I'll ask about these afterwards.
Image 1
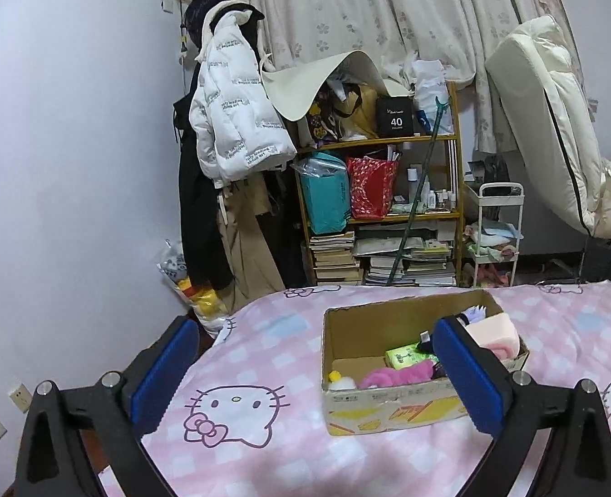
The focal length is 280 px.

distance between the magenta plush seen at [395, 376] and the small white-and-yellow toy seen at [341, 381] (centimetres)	7
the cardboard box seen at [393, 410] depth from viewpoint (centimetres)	27
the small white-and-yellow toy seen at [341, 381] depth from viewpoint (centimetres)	31
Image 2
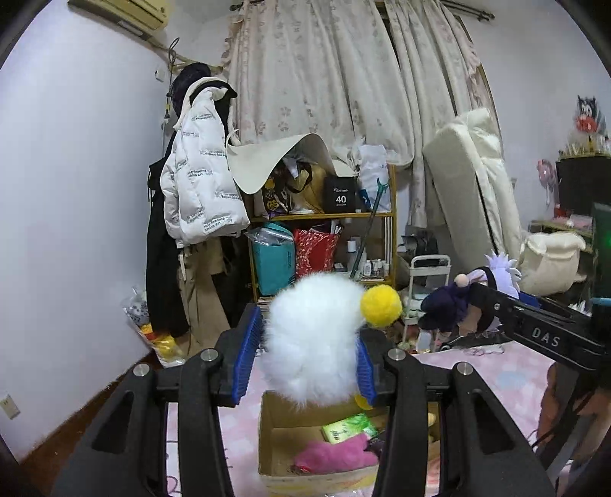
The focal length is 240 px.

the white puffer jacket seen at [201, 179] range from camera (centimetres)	76
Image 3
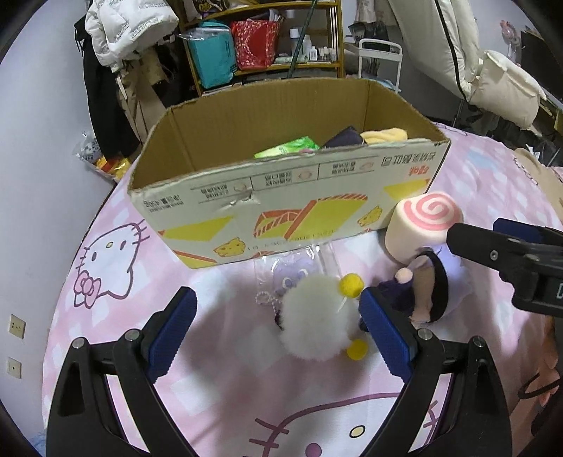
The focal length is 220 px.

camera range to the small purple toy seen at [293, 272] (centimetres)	19
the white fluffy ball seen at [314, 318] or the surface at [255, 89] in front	white fluffy ball seen at [314, 318]
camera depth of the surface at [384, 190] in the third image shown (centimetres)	15
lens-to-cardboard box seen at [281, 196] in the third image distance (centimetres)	14
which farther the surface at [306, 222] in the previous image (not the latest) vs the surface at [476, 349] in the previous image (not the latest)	surface at [306, 222] in the previous image (not the latest)
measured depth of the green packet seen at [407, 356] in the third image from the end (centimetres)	37
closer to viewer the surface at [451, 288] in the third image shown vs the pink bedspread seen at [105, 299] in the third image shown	surface at [451, 288] in the third image shown
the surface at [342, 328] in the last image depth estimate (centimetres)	12
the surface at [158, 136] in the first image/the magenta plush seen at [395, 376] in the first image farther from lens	surface at [158, 136] in the first image
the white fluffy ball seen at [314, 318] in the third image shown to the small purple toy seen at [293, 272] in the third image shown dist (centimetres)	7
